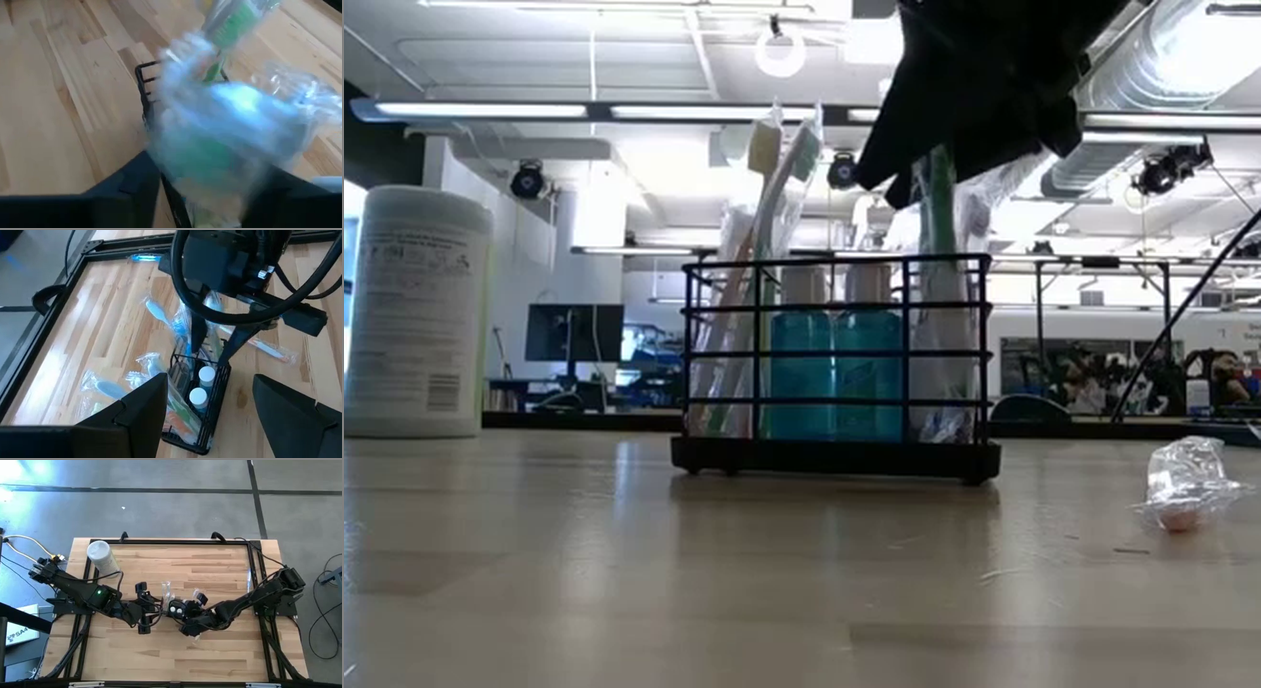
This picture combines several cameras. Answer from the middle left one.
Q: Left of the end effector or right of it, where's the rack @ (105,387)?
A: Left
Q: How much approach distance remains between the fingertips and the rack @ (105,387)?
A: 9.3cm
